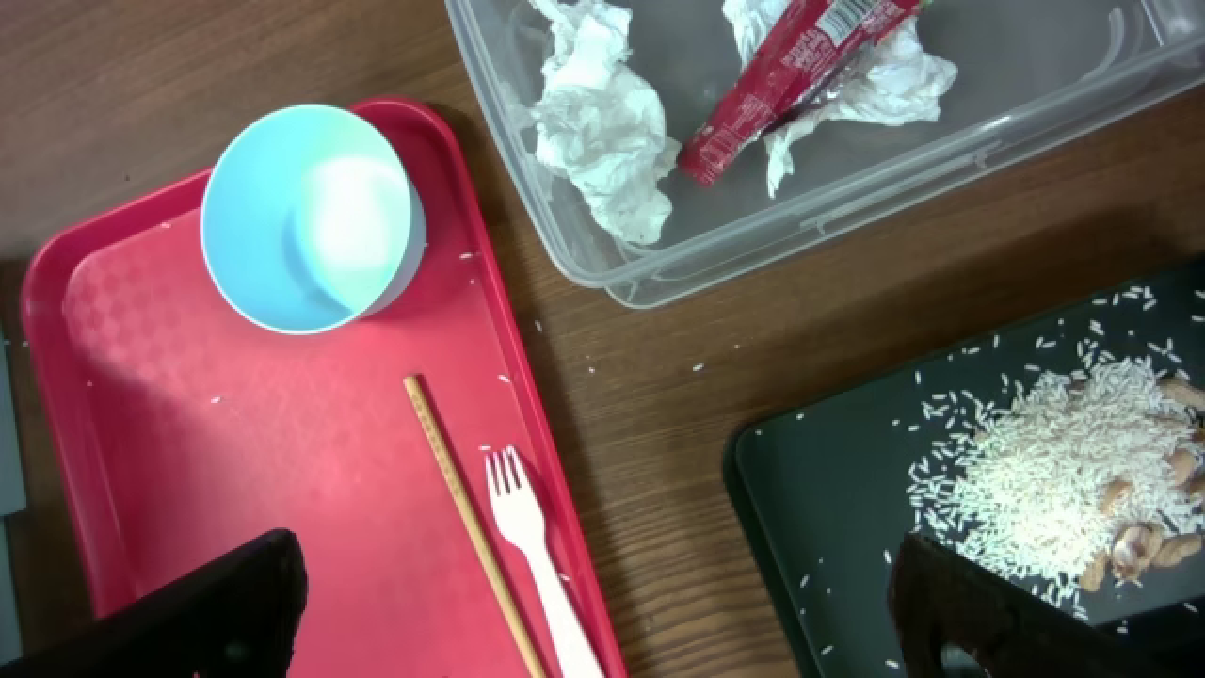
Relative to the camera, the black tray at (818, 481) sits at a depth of 31 centimeters.
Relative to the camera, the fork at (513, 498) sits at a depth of 33 centimeters.
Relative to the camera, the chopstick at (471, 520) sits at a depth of 34 centimeters.
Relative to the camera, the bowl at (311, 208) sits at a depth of 36 centimeters.
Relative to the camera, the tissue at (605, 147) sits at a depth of 29 centimeters.
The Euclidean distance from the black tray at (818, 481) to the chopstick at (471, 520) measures 19 centimeters.
